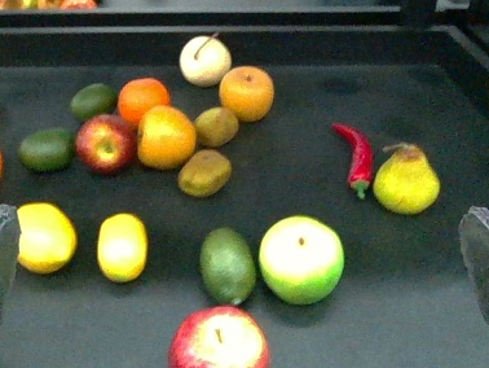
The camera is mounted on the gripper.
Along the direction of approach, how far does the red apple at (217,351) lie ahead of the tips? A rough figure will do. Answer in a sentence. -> Only counting the approach direction, the red apple at (217,351) is forward of the fingertip plane by 19 centimeters.
